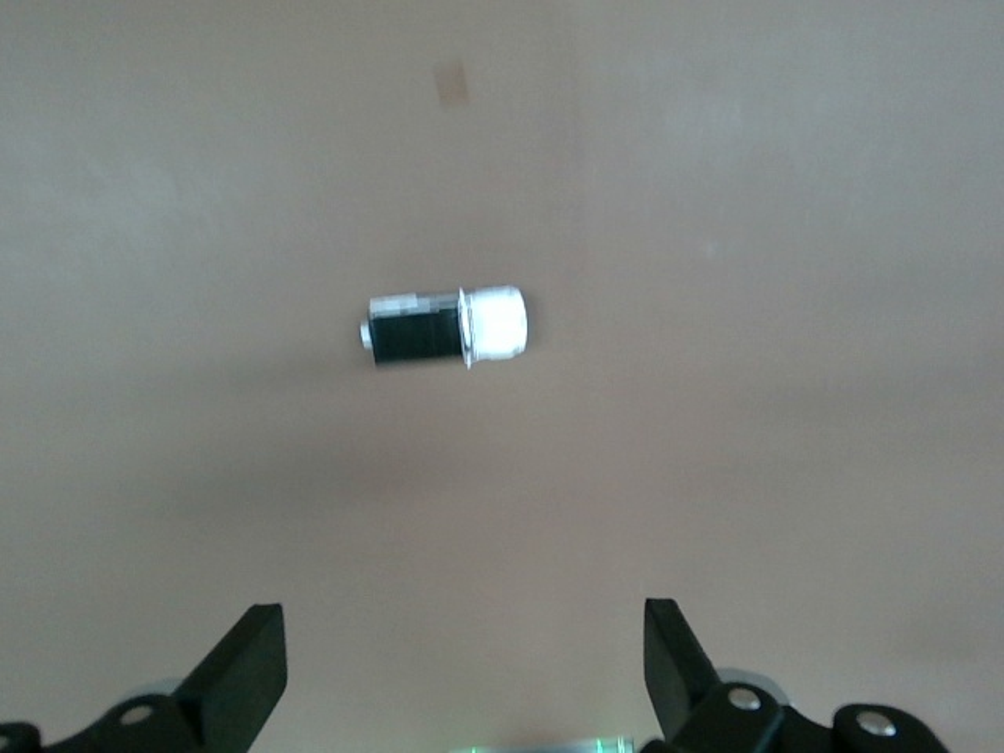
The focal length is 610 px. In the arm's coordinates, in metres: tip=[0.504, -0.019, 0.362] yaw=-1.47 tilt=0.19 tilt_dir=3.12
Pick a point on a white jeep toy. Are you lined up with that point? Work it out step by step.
White jeep toy: at (446, 327)
Where the gripper would land: (503, 343)
Offset right in the image ~ -0.046 m
Offset up in the image ~ 0.017 m
Image right, in the arm's axes = (cos(yaw), sin(yaw)) = (cos(-1.47), sin(-1.47)) = (0.101, -0.995)
Image up, in the arm's axes = (-sin(yaw), cos(yaw)) = (0.995, 0.101)
Move = offset right * image right + offset up * image up = -0.046 * (0.101, -0.995) + 0.017 * (0.995, 0.101) = (0.012, 0.047) m
Target = tip + move = (0.504, -0.019) + (0.012, 0.047) = (0.516, 0.028) m
Length of the move = sqrt(0.012**2 + 0.047**2) = 0.049 m
Lined up (within 0.02 m)? 0.049 >= 0.02, so no
